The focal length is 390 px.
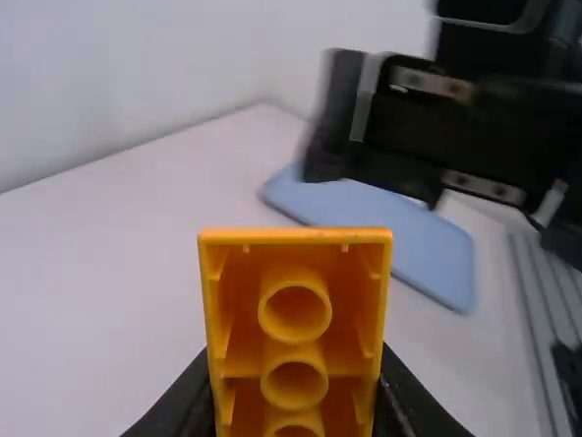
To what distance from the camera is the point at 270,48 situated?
2.986ft

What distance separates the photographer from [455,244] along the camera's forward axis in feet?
2.40

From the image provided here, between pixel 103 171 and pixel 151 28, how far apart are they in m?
0.22

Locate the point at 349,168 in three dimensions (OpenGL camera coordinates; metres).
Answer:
(0.031, 0.027, -0.207)

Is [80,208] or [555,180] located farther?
[80,208]

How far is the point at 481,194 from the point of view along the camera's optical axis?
195 millimetres

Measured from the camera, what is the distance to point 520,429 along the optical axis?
1.411 feet

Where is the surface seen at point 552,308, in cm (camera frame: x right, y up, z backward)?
(42.5, -14.7, -61.8)

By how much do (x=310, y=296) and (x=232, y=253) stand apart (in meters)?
0.02

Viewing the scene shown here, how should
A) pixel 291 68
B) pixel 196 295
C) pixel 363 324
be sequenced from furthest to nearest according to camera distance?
1. pixel 291 68
2. pixel 196 295
3. pixel 363 324

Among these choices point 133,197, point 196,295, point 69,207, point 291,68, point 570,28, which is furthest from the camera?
point 291,68

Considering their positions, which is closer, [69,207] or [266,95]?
[69,207]

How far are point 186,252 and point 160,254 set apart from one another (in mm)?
31

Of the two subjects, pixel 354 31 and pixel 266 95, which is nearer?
pixel 354 31

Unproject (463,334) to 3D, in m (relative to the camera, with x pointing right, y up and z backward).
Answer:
(0.241, -0.162, -0.533)

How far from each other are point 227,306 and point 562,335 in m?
0.67

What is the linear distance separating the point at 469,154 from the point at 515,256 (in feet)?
2.24

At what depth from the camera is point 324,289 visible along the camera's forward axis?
0.06 meters

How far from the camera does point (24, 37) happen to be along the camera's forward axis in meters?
0.39

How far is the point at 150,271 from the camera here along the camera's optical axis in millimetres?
426

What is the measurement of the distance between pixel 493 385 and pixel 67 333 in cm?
48.0

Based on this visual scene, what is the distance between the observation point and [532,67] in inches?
6.52

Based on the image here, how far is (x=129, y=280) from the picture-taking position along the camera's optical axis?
1.329 ft
